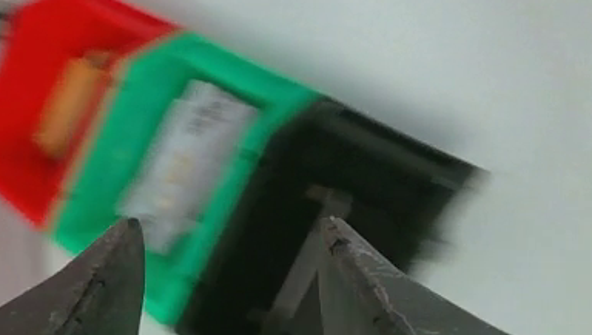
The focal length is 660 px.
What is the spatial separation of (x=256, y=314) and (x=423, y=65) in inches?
7.95

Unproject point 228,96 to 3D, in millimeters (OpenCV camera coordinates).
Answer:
(-52, -53, 494)

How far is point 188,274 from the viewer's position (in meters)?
0.429

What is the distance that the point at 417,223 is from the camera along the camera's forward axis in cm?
41.2

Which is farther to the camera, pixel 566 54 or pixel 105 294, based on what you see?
pixel 566 54

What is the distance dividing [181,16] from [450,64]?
0.225 m

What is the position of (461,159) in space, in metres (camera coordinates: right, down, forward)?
(0.100, -0.005, 0.419)

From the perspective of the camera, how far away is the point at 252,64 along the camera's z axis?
47.5 centimetres

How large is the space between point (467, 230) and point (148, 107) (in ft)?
0.810

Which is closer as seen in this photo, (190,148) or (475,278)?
(475,278)

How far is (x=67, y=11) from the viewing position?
0.536m

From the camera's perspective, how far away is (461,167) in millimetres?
416

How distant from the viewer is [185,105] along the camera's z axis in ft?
1.658

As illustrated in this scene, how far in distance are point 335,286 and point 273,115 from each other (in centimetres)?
32.5

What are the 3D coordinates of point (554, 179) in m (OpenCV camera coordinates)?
(0.156, 0.007, 0.421)

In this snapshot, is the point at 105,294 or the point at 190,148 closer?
the point at 105,294

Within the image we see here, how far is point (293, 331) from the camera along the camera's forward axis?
0.439m

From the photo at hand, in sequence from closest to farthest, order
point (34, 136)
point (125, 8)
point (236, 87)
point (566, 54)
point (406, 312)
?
point (406, 312)
point (566, 54)
point (236, 87)
point (125, 8)
point (34, 136)

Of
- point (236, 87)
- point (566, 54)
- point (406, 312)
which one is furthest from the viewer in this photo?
point (236, 87)

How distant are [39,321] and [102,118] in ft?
1.356

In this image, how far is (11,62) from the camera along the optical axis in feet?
1.695

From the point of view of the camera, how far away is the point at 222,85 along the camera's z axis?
1.613 ft

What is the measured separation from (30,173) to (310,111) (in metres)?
0.250
